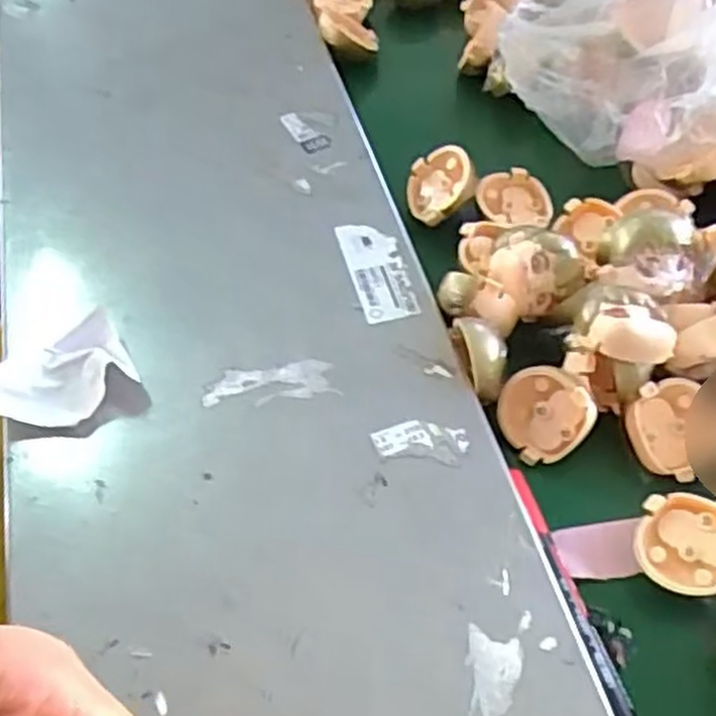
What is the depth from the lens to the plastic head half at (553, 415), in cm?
41.1
